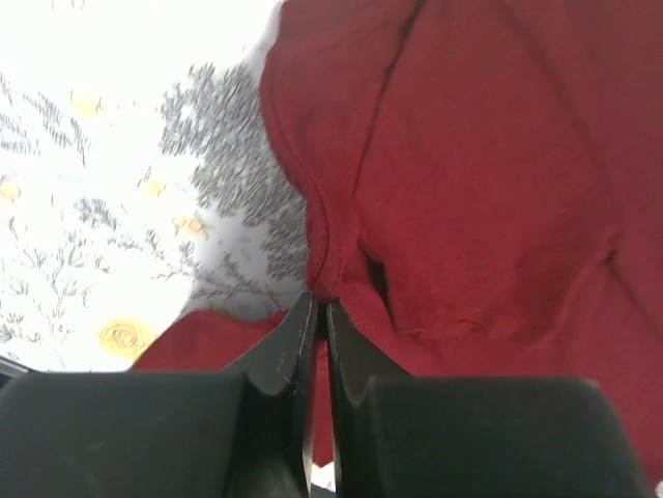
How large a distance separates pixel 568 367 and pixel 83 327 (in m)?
0.350

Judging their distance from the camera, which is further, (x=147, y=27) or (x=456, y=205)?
(x=456, y=205)

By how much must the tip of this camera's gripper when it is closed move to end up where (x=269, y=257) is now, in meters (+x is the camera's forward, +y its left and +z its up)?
(0.092, 0.030, 0.015)

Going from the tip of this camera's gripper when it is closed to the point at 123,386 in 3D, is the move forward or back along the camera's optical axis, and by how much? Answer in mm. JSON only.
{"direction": "back", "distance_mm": 116}

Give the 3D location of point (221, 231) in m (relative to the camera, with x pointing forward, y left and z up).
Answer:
(0.228, 0.057, 0.012)

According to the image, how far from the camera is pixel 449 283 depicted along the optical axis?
0.869 feet

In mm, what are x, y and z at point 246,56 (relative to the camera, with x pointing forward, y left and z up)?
(185, 35, 90)

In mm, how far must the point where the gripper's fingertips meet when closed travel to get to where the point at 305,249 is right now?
95

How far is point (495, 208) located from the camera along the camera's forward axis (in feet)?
0.798

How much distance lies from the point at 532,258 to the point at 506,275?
0.065 ft

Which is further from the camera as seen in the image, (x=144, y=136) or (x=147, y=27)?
(x=144, y=136)

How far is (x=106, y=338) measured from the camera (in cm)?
25.2

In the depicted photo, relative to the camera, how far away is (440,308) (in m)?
0.273

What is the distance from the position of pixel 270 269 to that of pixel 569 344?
0.232 m

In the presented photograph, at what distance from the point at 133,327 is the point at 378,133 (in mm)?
186

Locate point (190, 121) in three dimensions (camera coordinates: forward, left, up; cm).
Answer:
(19.6, 6.5, 6.3)

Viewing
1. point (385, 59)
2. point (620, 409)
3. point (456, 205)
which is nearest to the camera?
point (385, 59)

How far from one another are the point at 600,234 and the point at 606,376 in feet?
0.503

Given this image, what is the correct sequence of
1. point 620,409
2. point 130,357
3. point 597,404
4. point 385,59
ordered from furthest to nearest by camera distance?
point 620,409
point 130,357
point 385,59
point 597,404

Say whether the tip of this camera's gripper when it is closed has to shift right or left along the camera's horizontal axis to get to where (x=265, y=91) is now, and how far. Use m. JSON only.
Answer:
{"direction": "left", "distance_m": 0.025}

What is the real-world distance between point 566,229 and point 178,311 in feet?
0.817

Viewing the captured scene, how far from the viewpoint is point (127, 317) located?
0.809ft

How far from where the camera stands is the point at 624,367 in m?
0.337

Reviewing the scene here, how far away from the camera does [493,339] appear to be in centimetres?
29.2

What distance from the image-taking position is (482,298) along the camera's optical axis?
27.4cm

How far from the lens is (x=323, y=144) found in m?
0.200

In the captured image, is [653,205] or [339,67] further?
[653,205]
